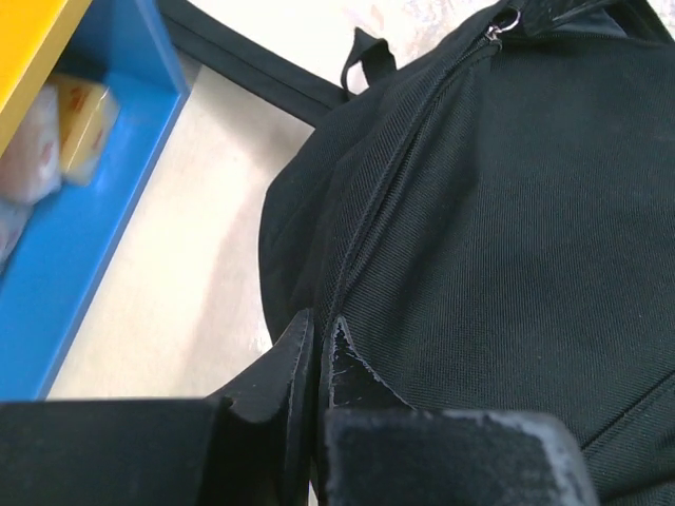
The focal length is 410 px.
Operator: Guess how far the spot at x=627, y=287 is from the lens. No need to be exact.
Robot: About 166mm.
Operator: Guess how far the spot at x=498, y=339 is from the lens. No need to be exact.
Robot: About 158mm.
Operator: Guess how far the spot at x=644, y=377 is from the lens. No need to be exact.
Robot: About 159mm.
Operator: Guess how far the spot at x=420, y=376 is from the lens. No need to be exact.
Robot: About 153mm.
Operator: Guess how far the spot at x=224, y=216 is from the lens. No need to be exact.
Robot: About 319mm.
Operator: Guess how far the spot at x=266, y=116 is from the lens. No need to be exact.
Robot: About 340mm.
